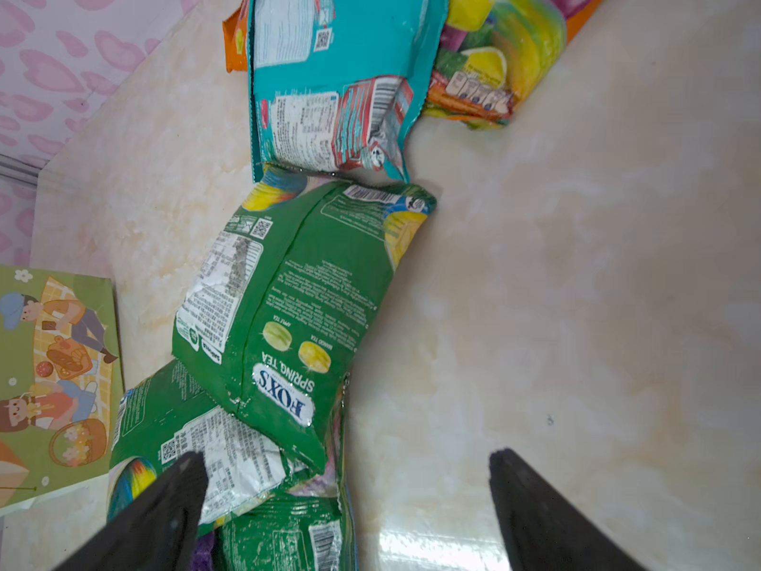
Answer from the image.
### How would the gripper need to translate, in its own coordinates, for its tips to touch the teal packet located at (339,66)?
0.0 inches left; 4.5 inches up; 6.8 inches forward.

### How far does the green packet located at (279,310) sit from the gripper fingertips?
Roughly 3.7 inches.

